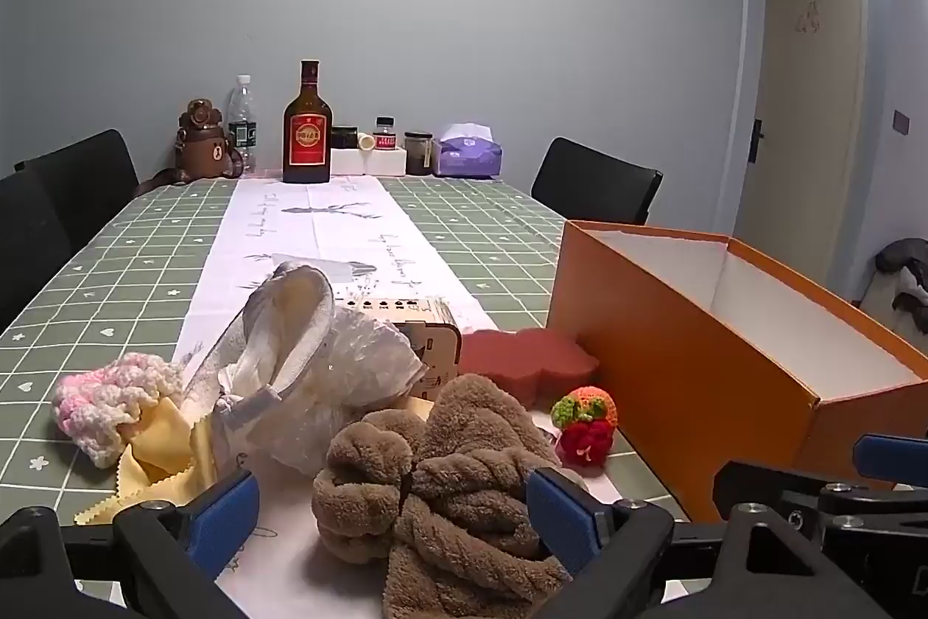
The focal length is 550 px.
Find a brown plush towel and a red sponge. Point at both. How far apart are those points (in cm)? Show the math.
Brown plush towel: at (432, 494), depth ≈ 23.9 cm
Red sponge: at (535, 365), depth ≈ 39.6 cm
Offset across the image ≈ 10.1 cm
Depth offset = 39.6 − 23.9 = 15.7 cm
Total distance = √(offset across the image² + depth offset²) = √(10.1² + 15.7²) = 18.7 cm
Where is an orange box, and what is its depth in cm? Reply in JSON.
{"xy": [727, 358], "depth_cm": 27.0}
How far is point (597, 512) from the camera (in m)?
0.107
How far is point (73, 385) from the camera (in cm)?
32.4
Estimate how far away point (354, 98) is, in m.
1.168
